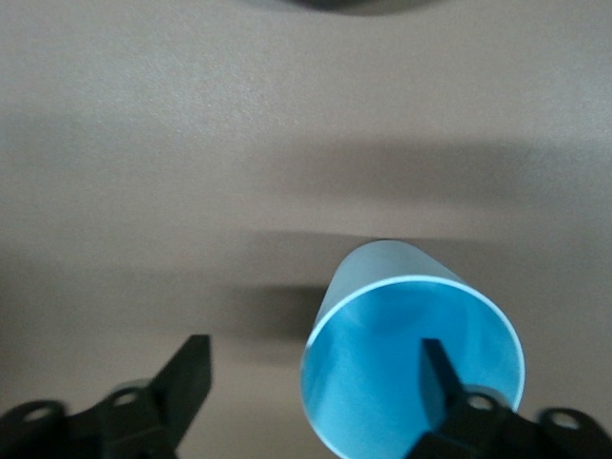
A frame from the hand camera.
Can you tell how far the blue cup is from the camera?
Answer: About 217 millimetres
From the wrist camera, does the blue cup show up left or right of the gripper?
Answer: Right
